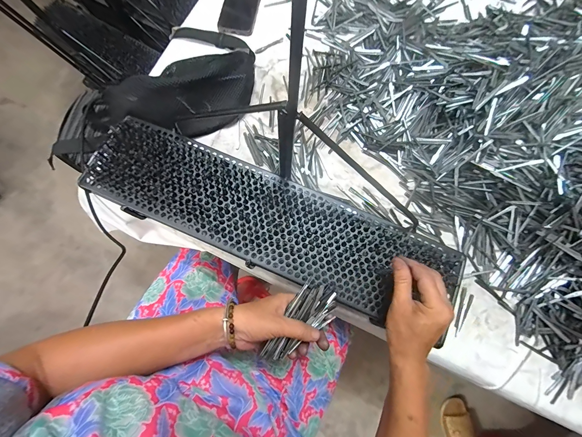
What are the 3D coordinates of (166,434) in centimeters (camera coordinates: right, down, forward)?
(-11.0, 19.1, 23.2)

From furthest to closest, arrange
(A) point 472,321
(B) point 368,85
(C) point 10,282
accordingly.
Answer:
(C) point 10,282 > (B) point 368,85 > (A) point 472,321

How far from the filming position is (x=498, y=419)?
986 millimetres

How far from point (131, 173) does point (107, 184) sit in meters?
0.041

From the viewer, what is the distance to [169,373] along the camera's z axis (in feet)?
1.100

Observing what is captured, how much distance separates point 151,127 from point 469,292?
60.6 cm

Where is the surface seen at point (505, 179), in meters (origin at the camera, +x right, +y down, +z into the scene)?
(0.374, -0.068, 0.459)

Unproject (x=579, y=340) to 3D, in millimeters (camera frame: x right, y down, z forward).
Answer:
(471, 199, 429)

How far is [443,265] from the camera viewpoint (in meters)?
0.394

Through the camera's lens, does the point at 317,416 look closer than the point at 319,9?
Yes

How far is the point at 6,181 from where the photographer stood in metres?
1.069

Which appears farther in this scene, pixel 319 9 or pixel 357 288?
pixel 319 9

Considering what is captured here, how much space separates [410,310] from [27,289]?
1.362 m

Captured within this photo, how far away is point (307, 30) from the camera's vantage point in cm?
57.9

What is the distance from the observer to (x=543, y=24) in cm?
49.1

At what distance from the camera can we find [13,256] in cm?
104.1

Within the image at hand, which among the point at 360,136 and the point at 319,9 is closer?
the point at 360,136

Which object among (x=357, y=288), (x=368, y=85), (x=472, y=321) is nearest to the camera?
(x=357, y=288)

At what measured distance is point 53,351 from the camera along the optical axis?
0.915 ft

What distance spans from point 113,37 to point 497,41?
104.8 centimetres

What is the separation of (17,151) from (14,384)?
1.372 meters

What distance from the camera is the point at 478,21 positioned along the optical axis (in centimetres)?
51.7

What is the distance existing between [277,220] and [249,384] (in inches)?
8.91
